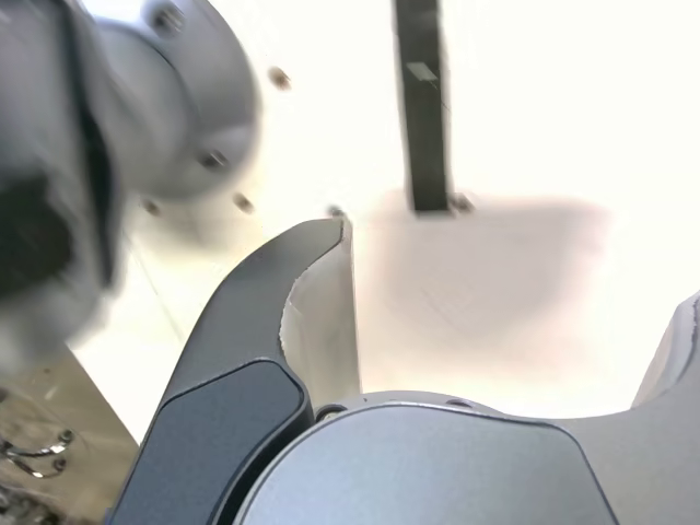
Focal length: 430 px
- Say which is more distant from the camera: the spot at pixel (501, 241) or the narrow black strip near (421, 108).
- The spot at pixel (501, 241).
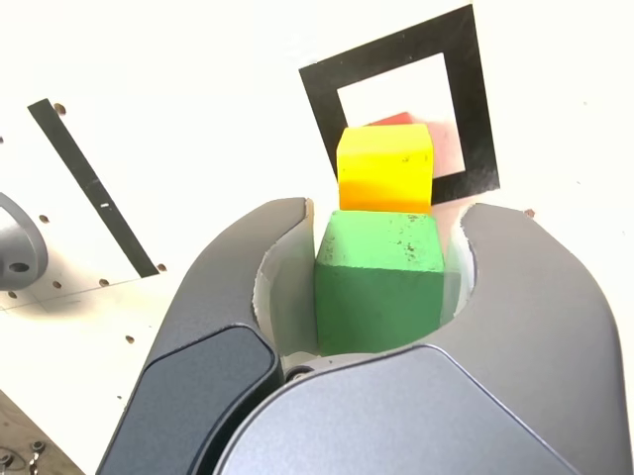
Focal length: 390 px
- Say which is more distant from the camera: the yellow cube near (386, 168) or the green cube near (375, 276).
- The yellow cube.
